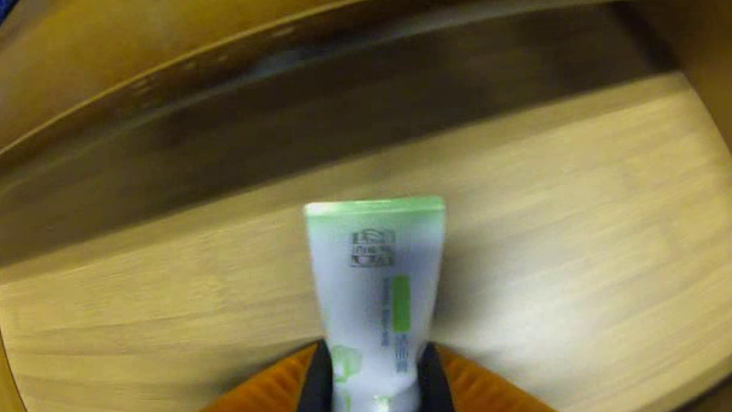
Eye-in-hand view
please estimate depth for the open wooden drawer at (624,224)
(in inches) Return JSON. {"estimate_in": 5.6}
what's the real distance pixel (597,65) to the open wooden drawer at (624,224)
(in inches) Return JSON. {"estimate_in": 3.7}
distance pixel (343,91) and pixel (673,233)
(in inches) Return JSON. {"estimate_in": 6.8}
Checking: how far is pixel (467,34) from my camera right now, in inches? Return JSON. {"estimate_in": 7.0}
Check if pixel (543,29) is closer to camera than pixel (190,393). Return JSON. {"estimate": false}
